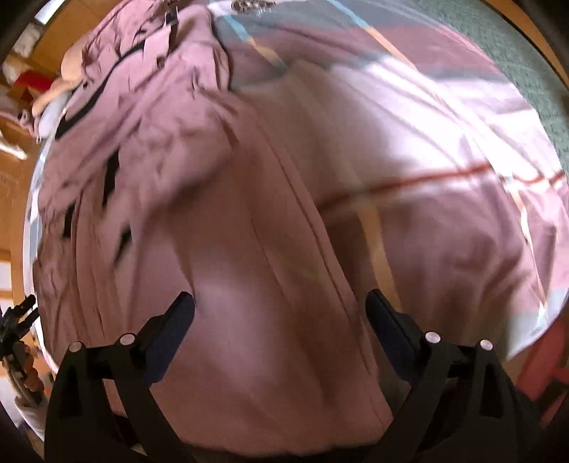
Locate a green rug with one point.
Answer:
(526,71)

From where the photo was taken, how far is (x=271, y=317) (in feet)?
0.403

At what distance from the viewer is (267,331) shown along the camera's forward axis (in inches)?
4.77

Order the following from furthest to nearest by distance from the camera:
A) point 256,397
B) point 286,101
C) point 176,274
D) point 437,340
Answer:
point 286,101 → point 176,274 → point 256,397 → point 437,340

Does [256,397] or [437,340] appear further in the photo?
[256,397]

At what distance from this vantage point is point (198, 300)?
0.440 ft

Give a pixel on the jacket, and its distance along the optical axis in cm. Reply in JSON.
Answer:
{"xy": [171, 214], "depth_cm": 15.7}

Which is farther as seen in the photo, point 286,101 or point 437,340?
point 286,101

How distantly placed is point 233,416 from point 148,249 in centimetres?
14.0

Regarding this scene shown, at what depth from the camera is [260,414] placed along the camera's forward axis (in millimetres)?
102

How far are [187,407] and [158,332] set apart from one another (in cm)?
9.1

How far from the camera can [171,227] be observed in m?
0.153

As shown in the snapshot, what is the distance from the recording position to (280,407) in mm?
103

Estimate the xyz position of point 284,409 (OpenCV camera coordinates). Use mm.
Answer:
(1, 110, 102)

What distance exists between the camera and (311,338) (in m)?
0.117

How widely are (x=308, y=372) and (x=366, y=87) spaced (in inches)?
10.03

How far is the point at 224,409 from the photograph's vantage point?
105 mm

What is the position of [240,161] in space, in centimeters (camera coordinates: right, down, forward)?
(-3.2, -5.4, 16.0)
